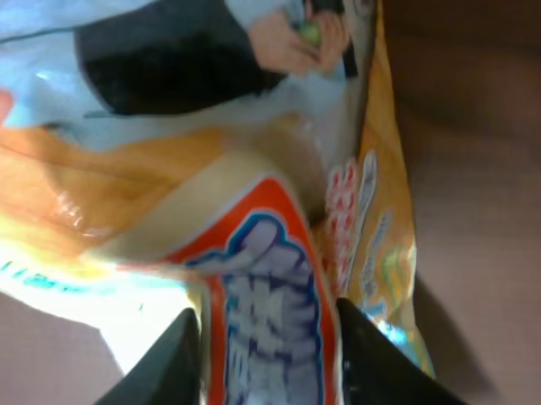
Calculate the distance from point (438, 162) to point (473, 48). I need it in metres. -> The distance is about 0.029 metres.
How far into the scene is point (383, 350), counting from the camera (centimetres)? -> Estimated at 6.8 centimetres.
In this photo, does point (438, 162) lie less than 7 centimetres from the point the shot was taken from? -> No.
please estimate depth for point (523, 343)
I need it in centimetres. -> About 12.7 centimetres.
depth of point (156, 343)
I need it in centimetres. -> 7.3 centimetres from the camera.
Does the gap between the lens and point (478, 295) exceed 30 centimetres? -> No.
